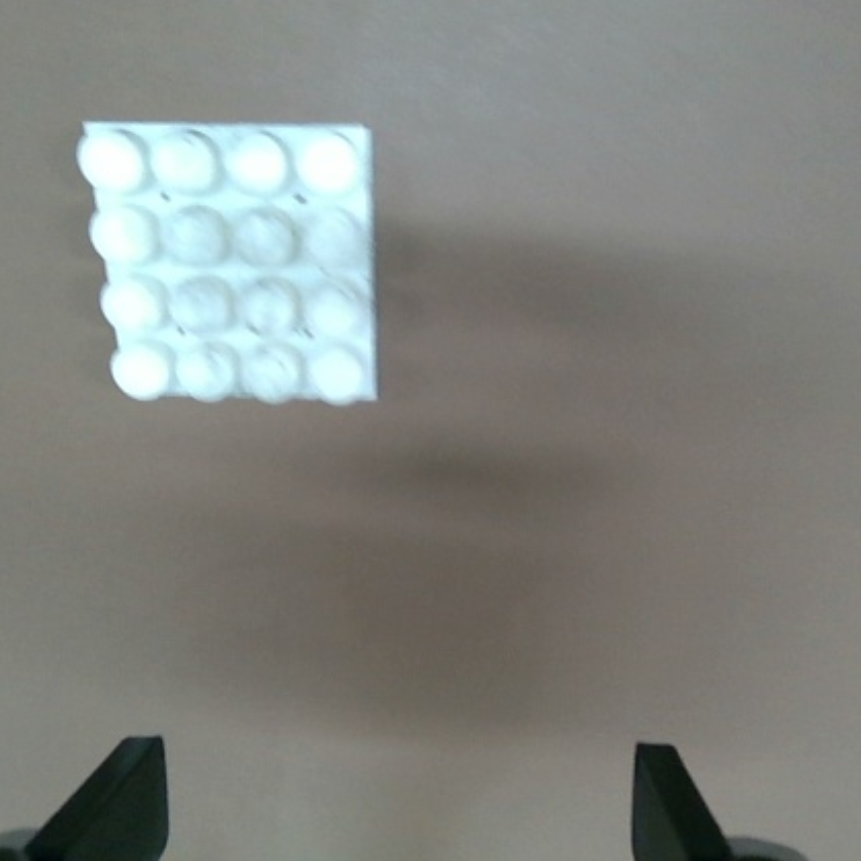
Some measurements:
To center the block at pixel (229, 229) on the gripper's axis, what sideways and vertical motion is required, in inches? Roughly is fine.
The alignment correction needed for the block at pixel (229, 229) in the gripper's own frame is 4 in to the left and 6 in up.

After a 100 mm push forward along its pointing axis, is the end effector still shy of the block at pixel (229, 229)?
Yes

